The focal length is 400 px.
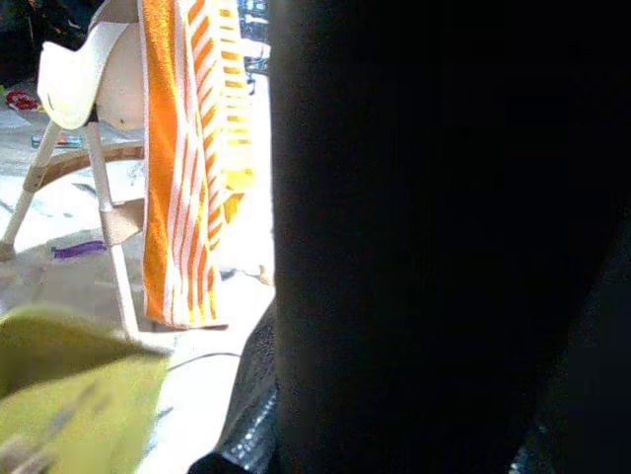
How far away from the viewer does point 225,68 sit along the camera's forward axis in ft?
3.105

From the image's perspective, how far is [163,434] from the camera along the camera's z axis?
34.46 inches

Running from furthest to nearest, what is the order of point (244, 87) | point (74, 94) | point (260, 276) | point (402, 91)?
point (260, 276)
point (244, 87)
point (74, 94)
point (402, 91)

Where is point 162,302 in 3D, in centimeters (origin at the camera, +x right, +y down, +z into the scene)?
(-41.6, 19.7, 108.1)

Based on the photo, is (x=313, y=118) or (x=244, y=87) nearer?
(x=313, y=118)

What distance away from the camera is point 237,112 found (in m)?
1.043

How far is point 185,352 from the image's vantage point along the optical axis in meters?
1.085

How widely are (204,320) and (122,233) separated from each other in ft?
1.167

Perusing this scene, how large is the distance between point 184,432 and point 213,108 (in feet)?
2.431

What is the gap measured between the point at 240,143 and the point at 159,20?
364 mm

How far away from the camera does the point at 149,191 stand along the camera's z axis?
3.064 feet

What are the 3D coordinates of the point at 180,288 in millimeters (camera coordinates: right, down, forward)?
(-368, 160, 1090)

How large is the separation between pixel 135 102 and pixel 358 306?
0.981m

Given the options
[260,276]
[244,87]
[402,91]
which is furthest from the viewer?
[260,276]

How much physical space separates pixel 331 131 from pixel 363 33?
0.012 meters

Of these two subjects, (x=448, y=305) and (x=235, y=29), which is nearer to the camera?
(x=448, y=305)

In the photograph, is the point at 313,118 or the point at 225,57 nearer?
the point at 313,118

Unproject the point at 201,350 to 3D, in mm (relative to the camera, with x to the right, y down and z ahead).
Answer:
(-315, 330, 1099)

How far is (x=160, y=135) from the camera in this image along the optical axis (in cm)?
88.7

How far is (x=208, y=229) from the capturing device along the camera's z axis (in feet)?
3.497

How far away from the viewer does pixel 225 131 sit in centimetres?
101.5

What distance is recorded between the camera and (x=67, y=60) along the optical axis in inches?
34.38

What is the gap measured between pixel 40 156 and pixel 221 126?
1.567 ft
